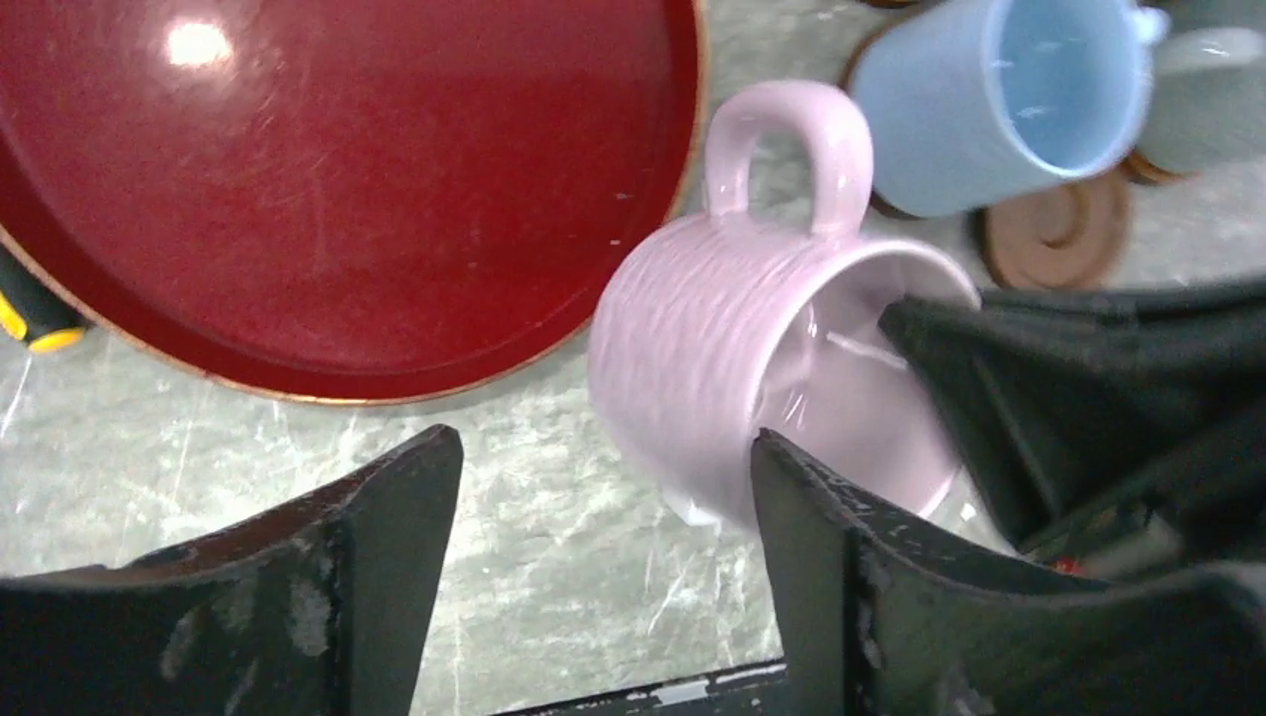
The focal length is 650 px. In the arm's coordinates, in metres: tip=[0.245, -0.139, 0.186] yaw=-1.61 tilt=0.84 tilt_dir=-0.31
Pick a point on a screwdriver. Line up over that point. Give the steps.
Screwdriver: at (41, 321)
Where the gripper would land: (524, 373)
Offset right in the picture ≈ -0.185 m
Offset up in the picture ≈ 0.023 m
Picture right, in the arm's axes = (cos(yaw), sin(yaw)) = (cos(-1.61), sin(-1.61)) = (-0.039, -0.999)
Picture up, in the arm's axes = (-sin(yaw), cos(yaw)) = (0.999, -0.039)
Move = offset right * picture right + offset up * picture up = -0.185 * (-0.039, -0.999) + 0.023 * (0.999, -0.039) = (0.030, 0.184) m
Target = tip + move = (0.245, -0.139) + (0.030, 0.184) = (0.275, 0.045) m
Length of the move = sqrt(0.030^2 + 0.184^2) = 0.186 m
Lined up to begin with (within 0.02 m)? 0.186 >= 0.02, so no
